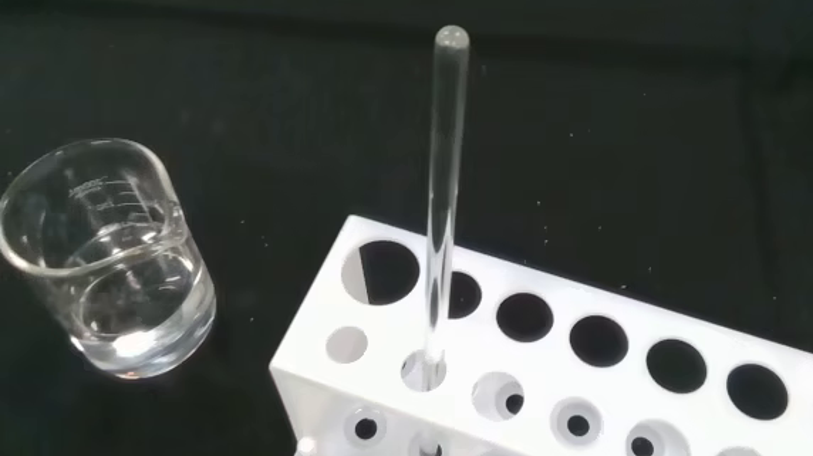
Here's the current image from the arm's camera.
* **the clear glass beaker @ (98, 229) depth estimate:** 40 cm.
